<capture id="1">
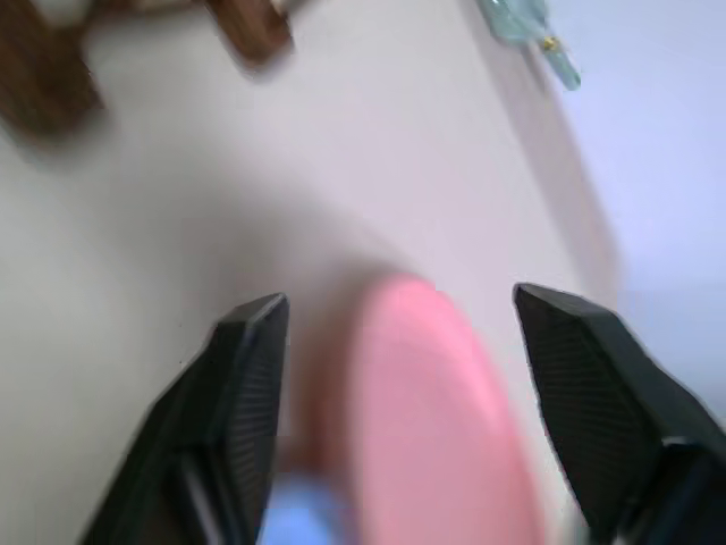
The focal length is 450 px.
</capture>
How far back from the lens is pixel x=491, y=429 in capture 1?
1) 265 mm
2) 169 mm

1) 265 mm

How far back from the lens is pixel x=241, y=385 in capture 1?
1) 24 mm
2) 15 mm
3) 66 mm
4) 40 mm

3) 66 mm

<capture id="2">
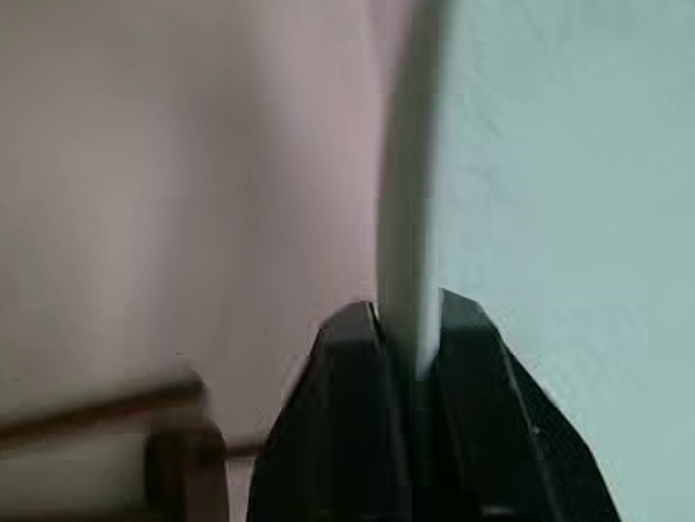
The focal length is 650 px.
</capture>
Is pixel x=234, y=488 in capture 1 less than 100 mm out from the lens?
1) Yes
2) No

1) Yes

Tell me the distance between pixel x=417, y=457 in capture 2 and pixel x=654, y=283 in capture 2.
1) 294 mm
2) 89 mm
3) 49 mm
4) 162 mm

2) 89 mm

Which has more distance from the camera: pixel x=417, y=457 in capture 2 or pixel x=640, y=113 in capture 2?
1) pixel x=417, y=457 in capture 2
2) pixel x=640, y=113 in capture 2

2) pixel x=640, y=113 in capture 2

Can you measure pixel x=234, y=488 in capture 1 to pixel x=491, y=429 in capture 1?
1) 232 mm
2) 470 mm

1) 232 mm

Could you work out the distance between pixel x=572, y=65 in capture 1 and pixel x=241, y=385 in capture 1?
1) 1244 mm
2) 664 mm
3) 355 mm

2) 664 mm

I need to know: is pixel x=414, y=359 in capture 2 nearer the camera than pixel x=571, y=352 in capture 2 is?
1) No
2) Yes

2) Yes

